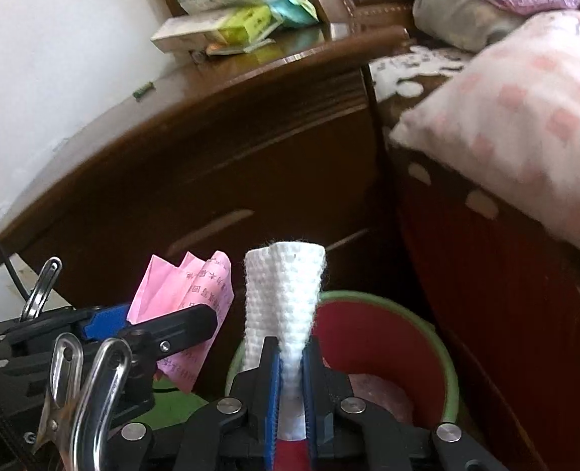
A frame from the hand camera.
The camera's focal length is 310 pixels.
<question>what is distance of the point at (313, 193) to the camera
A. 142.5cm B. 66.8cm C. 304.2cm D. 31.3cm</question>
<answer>D. 31.3cm</answer>
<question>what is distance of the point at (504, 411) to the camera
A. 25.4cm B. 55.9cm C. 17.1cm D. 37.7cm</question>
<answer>A. 25.4cm</answer>
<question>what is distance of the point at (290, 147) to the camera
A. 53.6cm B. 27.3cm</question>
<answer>B. 27.3cm</answer>
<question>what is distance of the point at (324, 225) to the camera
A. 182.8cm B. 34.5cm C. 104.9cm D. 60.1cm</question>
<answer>B. 34.5cm</answer>
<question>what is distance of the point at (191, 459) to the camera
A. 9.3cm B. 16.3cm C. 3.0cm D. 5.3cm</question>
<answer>D. 5.3cm</answer>
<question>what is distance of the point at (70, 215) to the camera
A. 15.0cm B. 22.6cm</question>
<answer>B. 22.6cm</answer>
